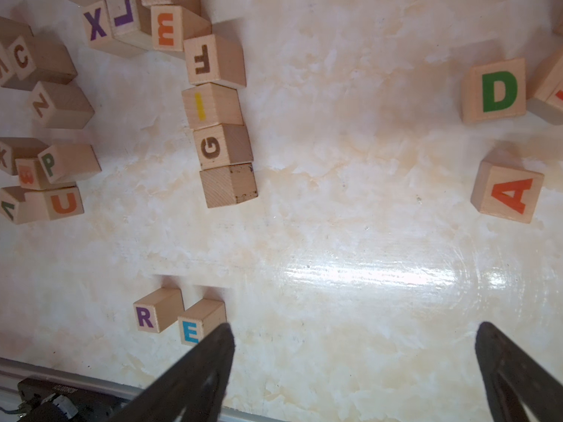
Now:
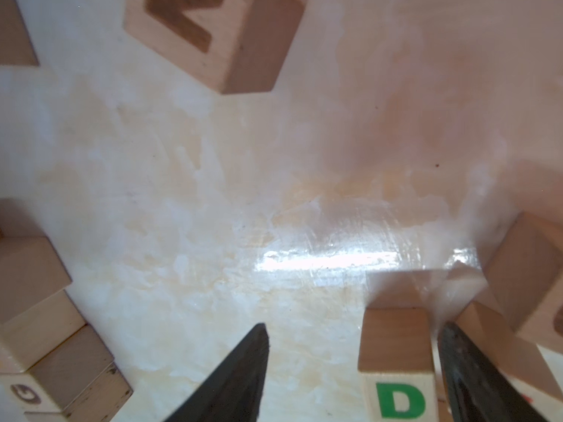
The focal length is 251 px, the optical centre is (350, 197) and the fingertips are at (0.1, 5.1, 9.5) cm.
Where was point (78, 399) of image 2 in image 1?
[236, 167]
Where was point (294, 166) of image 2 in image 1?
out of view
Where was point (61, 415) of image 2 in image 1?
[228, 168]
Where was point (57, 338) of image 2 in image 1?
[233, 120]
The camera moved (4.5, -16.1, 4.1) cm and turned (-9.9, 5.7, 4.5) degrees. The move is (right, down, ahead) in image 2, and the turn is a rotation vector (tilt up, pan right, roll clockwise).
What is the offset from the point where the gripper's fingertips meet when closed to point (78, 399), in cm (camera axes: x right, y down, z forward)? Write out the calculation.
Match in image 1: (236, 167)
Lens distortion: small
Without the rotation = (236, 167) rotated by (9.9, -5.7, -4.5) degrees = (196, 130)
Shift in y = 130 - 399 = -269 px
Pixels from centre = 130 - 197 = -67 px
Depth = (focal length * move down - pixels from centre * move ahead) / shift = (251 * (-16.1) - (-67) * 4.1) / (-269) = (-4041.1 - (-274.7)) / (-269) = -3766.4 / (-269) = 14.0 cm
Right of the camera ≈ -15.2 cm
Down from the camera ≈ 10.5 cm
From the fingertips = (right, down, depth) - fingertips = (-15.2, 10.5, 14.0) - (0.1, 5.1, 9.5) = (-15.3, 5.4, 4.5) cm
Between the fingers? no
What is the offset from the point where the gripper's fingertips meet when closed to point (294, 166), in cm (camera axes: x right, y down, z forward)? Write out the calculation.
Match in image 1: out of view, so can't triangulate
Depth by eye ≈ 10.4 cm
Right of the camera = (x - centre x) * depth / focal length = (294 - 350) * 10.4 / 251 = -2.3 cm
Down from the camera = (y - centre y) * depth / focal length = (166 - 197) * 10.4 / 251 = -1.3 cm
From the fingertips = (right, down, depth) - fingertips = (-2.3, -1.3, 10.4) - (0.1, 5.1, 9.5) = (-2.4, -6.4, 0.9) cm
Between the fingers? no
